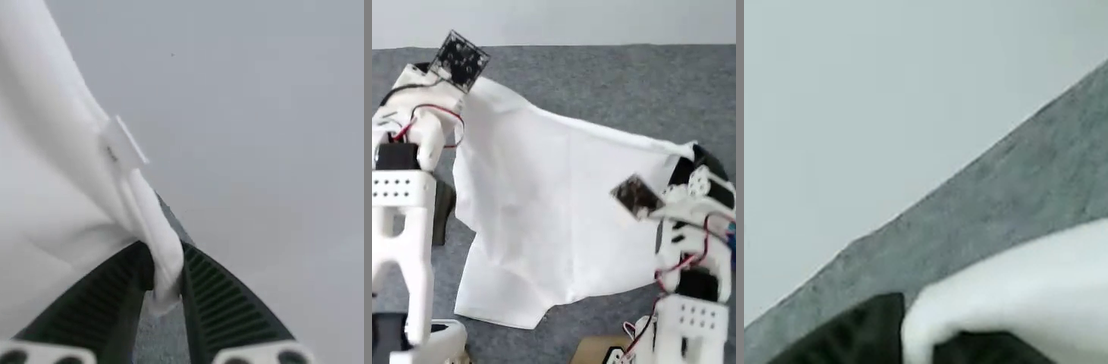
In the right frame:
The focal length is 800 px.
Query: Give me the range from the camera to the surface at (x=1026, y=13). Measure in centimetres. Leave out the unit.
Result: 38.5
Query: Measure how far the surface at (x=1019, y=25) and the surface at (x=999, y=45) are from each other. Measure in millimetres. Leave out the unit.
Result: 14
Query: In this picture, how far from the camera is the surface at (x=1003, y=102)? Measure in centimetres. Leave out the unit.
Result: 41.5
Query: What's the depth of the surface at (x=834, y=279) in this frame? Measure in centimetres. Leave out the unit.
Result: 45.3
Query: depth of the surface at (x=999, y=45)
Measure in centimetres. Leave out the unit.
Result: 39.4
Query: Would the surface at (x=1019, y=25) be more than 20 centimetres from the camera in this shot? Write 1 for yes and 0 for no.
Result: 1
